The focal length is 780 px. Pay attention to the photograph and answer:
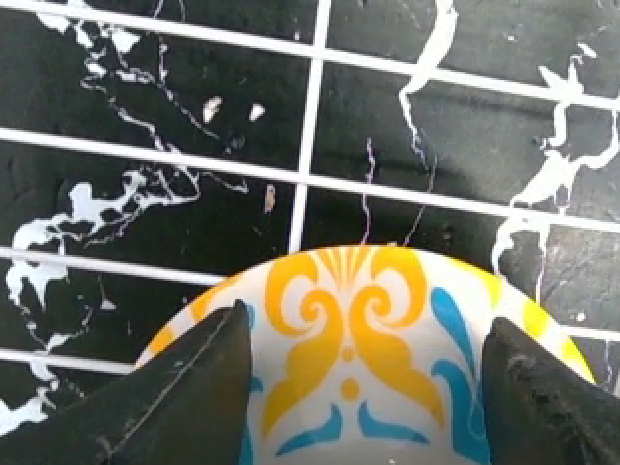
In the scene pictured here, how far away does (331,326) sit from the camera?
0.143 meters

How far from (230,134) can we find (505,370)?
117mm

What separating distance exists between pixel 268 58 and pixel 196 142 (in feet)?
0.097

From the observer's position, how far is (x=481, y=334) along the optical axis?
141 millimetres

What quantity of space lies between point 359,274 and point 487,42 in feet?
0.290

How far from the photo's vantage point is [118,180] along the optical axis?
21.6 cm

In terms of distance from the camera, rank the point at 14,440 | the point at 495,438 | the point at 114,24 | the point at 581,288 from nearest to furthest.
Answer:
the point at 14,440
the point at 495,438
the point at 114,24
the point at 581,288

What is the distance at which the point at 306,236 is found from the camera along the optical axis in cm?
22.1

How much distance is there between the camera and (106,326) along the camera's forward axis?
23.1cm

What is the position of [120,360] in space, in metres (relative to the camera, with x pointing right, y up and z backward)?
(-0.055, -0.037, -0.234)

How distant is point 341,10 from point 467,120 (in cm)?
4.4

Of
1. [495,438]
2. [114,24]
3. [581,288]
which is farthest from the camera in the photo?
[581,288]

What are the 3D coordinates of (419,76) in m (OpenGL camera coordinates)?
(0.029, 0.041, -0.205)

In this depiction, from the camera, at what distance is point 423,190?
8.48 inches

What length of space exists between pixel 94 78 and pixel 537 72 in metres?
0.116

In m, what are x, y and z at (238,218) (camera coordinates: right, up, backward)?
(-0.019, 0.004, -0.219)

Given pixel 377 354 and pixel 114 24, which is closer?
pixel 377 354

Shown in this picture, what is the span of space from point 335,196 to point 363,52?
4.0 centimetres

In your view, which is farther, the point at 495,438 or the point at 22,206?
the point at 22,206

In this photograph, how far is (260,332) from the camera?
0.481 feet

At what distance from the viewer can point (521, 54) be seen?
0.664 feet

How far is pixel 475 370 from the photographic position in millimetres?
139
